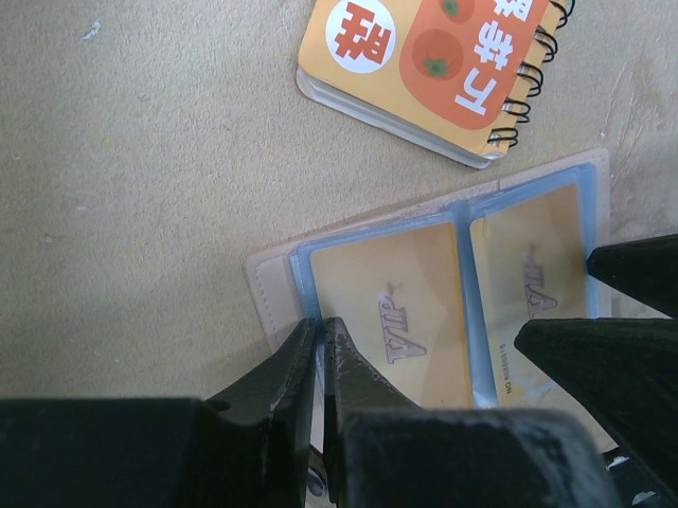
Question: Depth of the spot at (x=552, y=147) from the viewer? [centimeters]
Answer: 16.9

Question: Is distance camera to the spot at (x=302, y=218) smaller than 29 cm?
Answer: Yes.

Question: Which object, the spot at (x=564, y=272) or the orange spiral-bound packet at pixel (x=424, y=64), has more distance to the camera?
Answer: spot at (x=564, y=272)

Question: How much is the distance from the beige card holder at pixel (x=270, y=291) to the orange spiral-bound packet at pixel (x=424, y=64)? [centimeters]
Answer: 9.2

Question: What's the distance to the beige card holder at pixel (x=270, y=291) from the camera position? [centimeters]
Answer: 14.6

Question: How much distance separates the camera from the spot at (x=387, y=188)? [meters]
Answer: 0.151

